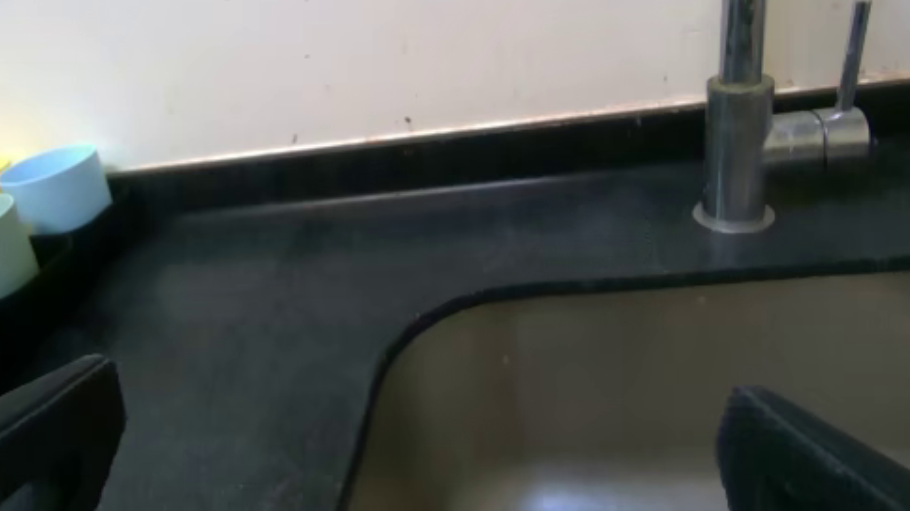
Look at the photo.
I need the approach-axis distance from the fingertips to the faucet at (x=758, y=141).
27 centimeters ahead.
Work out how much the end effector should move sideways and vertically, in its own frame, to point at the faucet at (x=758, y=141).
You'd move 19 centimeters right and 7 centimeters down.
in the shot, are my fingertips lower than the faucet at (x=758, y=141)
Yes.
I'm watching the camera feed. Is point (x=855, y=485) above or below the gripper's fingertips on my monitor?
In the image, point (x=855, y=485) is below the gripper's fingertips.
